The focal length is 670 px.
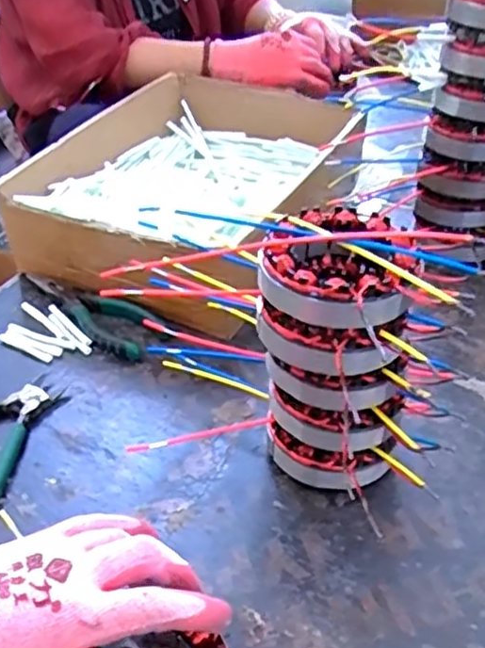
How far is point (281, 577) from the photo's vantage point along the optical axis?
1.260 feet

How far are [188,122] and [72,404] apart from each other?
1.381 feet

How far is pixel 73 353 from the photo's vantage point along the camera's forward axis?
1.773 feet

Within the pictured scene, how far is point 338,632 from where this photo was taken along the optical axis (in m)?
0.358

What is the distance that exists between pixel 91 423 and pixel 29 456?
5.0 cm

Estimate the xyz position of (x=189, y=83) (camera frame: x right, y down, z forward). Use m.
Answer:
(-0.061, -0.273, 0.776)

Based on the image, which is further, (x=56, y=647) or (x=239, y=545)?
(x=239, y=545)

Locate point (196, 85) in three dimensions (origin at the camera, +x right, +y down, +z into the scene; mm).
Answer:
(-53, -272, 779)

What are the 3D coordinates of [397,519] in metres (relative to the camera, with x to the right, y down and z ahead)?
(0.098, 0.123, 0.417)

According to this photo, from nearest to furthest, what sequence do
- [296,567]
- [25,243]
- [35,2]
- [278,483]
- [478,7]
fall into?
[296,567] < [278,483] < [478,7] < [25,243] < [35,2]

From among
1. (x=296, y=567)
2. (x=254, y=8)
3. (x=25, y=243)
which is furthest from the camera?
(x=254, y=8)

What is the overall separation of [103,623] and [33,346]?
0.296 m

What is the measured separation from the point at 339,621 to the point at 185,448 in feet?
0.514

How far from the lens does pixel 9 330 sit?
0.552 meters

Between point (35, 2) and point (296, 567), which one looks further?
point (35, 2)

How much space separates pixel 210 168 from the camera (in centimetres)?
75.5

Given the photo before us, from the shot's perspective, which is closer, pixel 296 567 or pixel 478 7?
pixel 296 567

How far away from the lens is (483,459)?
455 mm

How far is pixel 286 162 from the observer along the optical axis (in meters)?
0.743

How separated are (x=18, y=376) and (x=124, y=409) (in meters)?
0.091

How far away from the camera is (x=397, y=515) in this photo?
0.419 m

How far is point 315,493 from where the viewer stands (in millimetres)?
433

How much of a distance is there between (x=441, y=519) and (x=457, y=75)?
0.358 metres
